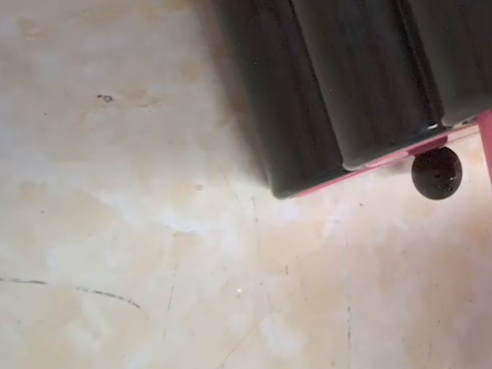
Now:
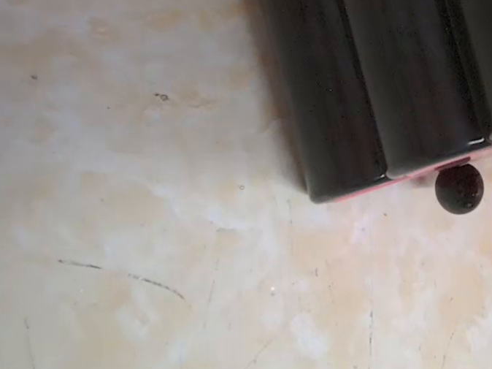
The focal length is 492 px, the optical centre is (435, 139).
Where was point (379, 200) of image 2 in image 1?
[353, 190]
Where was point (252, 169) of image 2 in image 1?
[211, 168]
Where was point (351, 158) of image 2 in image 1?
[312, 150]
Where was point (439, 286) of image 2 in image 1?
[422, 273]
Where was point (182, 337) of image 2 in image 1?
[139, 348]
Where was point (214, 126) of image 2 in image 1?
[166, 125]
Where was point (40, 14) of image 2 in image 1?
out of view
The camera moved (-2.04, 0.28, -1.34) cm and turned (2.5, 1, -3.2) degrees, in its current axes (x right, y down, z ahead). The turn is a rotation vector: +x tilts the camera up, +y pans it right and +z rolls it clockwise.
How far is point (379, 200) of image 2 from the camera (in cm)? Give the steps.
Match in image 1: (353, 190)
Lens distortion: small
Without the rotation = (353, 190) rotated by (-2.5, -1, 3.2) degrees = (340, 207)
Shift in x = 340 - 379 = -39 px
Pixels from centre = 340 - 435 = -95 px
Depth = (focal length * move right - pixels from centre * move ahead) / shift = (492 * (-2.04) - (-95) * (-1.34)) / (-39) = (-1003.68 - 127.3) / (-39) = -1130.98 / (-39) = 29.0 cm
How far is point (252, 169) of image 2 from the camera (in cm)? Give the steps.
Match in image 1: (211, 168)
Lens distortion: small
Without the rotation = (211, 168) rotated by (-2.5, -1, 3.2) degrees = (198, 177)
Shift in x = 198 - 252 = -54 px
Pixels from centre = 198 - 435 = -237 px
Depth = (focal length * move right - pixels from centre * move ahead) / shift = (492 * (-2.04) - (-237) * (-1.34)) / (-54) = (-1003.68 - 317.58) / (-54) = -1321.26 / (-54) = 24.5 cm
